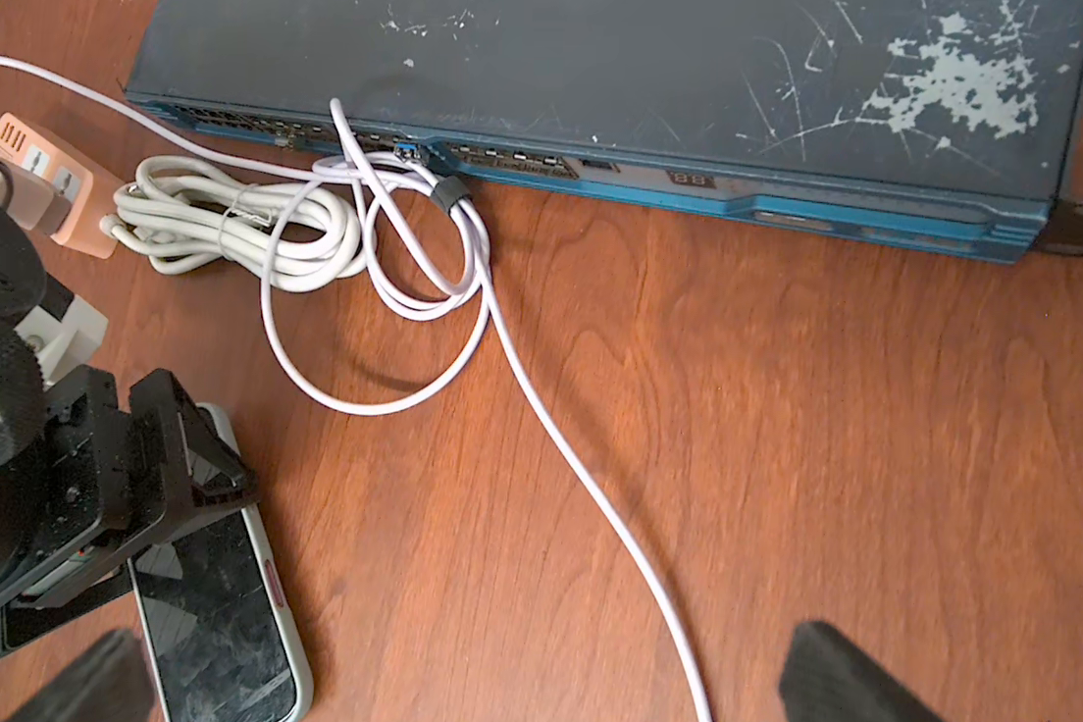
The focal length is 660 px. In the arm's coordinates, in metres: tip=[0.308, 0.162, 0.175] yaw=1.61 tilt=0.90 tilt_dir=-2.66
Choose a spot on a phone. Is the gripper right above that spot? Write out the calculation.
Phone: at (231, 673)
Going straight down, the gripper lands at: (700, 587)
Error right in the picture: about -0.202 m
Error up in the picture: about -0.040 m
Picture right, in the arm's axes = (cos(yaw), sin(yaw)) = (cos(1.61), sin(1.61)) = (-0.039, 0.999)
Picture up, in the arm's axes = (-sin(yaw), cos(yaw)) = (-0.999, -0.039)
Move = error right * picture right + error up * picture up = -0.202 * (-0.039, 0.999) + (-0.040) * (-0.999, -0.039) = (0.048, -0.200) m
Target = tip + move = (0.308, 0.162) + (0.048, -0.200) = (0.356, -0.038) m
Distance to move = sqrt(0.048^2 + (-0.200)^2) = 0.206 m
Lined up (within 0.02 m)? 0.206 >= 0.02, so no
